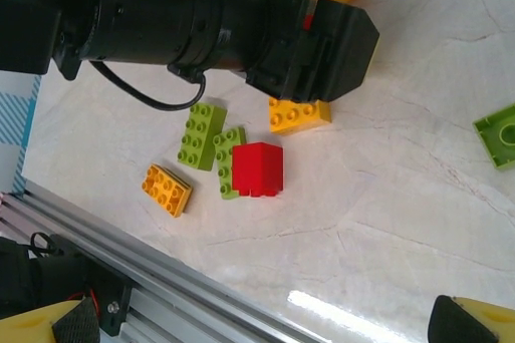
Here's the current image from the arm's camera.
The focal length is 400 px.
**Question:** Which side of the gripper, right or left, faces toward the lime green brick at [206, 119] in the camera image?
**Answer:** left

**Question:** When the yellow brick at [168, 190] is dragged toward the photo's centre, which side of it trails, right or left?
**Answer:** left

**Question:** If the photo is rotated 180 degrees, on which side of the yellow brick at [168, 190] does the red cube at [257, 161] appear, right or left?
**Answer:** left

